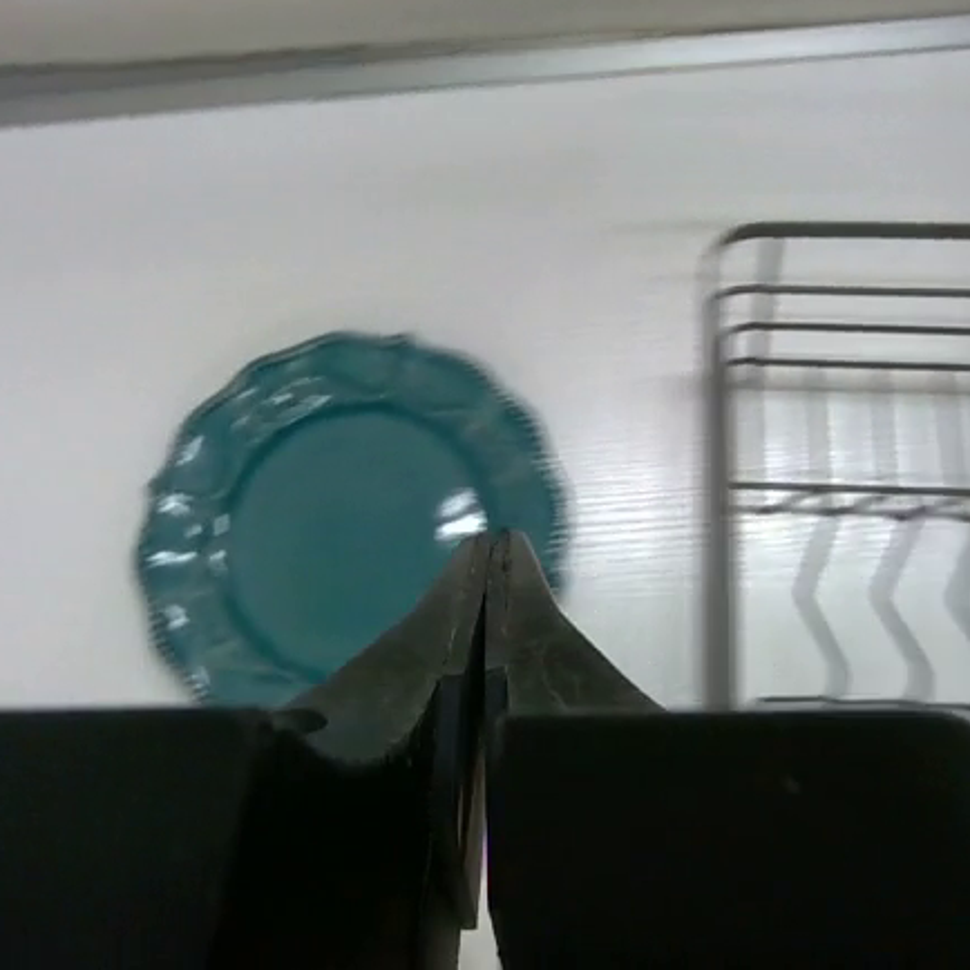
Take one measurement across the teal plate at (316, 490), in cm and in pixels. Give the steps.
True span ≈ 20.0 cm
Edges: (142, 585), (535, 419)
Span in the image = √((535 - 142)² + (585 - 419)²) = 427 px
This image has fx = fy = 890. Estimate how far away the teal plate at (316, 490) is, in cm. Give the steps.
Depth = focal length · true span / span in the image = 890 · 20.0 / 427 = 41.7 cm
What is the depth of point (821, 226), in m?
0.461
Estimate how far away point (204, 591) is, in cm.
41.4
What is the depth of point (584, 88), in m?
0.498
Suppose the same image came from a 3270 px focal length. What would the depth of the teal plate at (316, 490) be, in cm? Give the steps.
Depth = focal length · true span / span in the image = 3270 · 20.0 / 427 = 153.2 cm
